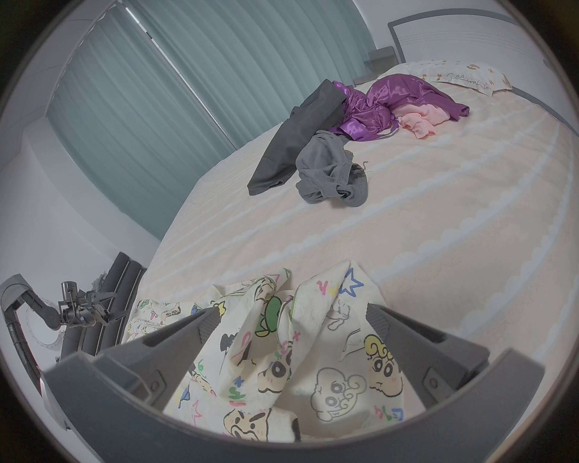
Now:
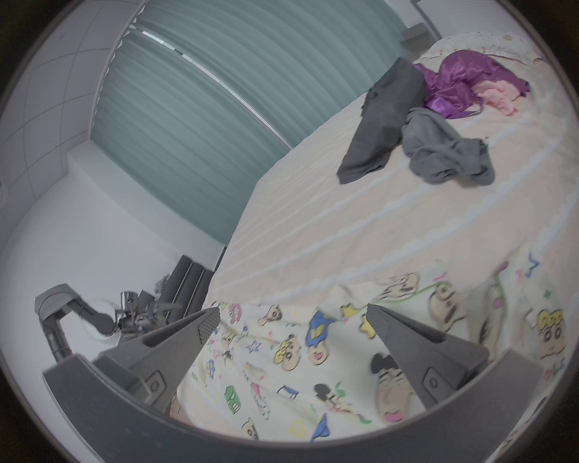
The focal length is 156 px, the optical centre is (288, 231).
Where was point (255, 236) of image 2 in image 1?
[180, 237]
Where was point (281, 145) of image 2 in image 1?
[228, 145]
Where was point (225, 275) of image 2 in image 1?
[152, 274]
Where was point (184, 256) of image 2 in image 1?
[121, 253]
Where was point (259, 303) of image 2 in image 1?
[170, 299]
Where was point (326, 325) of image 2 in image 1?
hidden
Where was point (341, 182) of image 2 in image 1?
[250, 193]
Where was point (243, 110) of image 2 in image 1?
[195, 105]
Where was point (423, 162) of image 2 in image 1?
[301, 183]
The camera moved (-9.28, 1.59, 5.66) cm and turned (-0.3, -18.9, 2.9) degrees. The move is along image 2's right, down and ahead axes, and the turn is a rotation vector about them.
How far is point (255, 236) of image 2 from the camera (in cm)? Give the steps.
In image 1: (180, 237)
Lens distortion: too large to triangulate
Depth by eye ≈ 53.2 cm
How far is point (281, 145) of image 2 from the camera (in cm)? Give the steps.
In image 1: (228, 145)
Lens distortion: too large to triangulate
Depth by eye ≈ 132.2 cm
